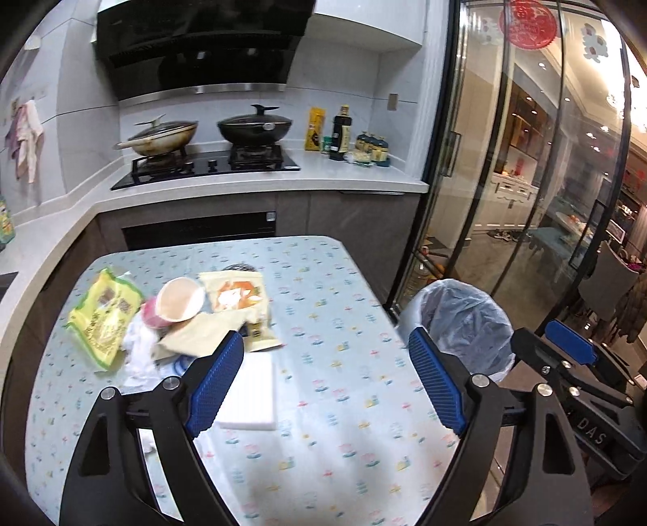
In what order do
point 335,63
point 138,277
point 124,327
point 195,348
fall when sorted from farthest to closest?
point 335,63, point 138,277, point 124,327, point 195,348

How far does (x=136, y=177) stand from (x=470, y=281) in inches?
55.28

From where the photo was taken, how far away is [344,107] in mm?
1003

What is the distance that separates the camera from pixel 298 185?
81.4cm

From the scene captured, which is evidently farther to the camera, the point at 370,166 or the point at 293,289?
the point at 370,166

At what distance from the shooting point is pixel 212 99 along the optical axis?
96.1cm

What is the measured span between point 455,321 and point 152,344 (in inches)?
24.22

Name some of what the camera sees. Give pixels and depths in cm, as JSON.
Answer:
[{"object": "tan paper sheet", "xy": [198, 336], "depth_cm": 25.1}]

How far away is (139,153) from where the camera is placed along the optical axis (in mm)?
707

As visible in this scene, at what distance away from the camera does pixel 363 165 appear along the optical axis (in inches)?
42.91

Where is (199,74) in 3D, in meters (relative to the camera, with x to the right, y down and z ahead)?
(-0.591, -0.886, 0.811)

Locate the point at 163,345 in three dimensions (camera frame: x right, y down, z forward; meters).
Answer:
(-0.195, 0.100, 0.245)

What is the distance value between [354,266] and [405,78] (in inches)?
40.95

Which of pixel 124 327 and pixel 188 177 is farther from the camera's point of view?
pixel 188 177

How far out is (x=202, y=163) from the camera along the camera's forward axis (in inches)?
35.26

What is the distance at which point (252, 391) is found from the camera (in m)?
0.254

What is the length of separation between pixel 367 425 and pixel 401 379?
8.8 cm

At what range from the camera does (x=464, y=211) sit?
888 mm
